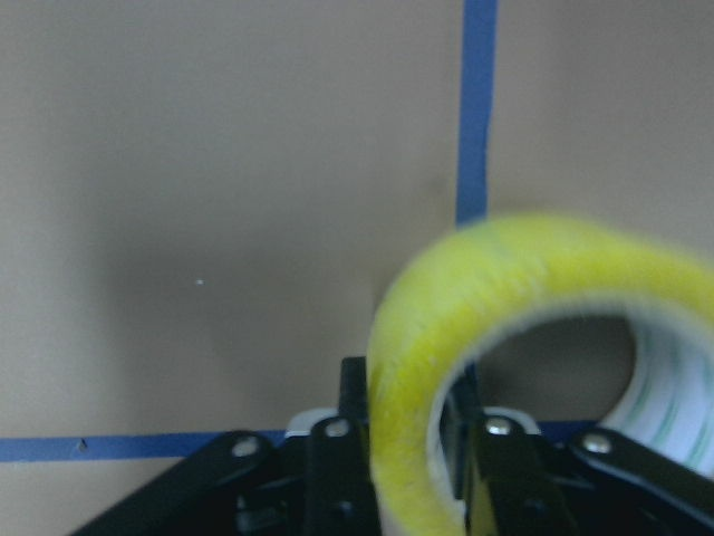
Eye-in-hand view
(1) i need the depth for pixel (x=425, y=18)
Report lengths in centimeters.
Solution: Looks like 15.6 cm.
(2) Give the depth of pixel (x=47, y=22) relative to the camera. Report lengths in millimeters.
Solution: Roughly 156 mm.
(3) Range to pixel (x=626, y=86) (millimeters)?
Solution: Somewhere near 161 mm.
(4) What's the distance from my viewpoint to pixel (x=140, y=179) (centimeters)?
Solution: I'd say 16.8 cm.
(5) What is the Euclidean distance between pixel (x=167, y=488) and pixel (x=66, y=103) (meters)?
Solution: I get 0.127 m.
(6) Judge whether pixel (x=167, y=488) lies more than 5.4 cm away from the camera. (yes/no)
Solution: yes
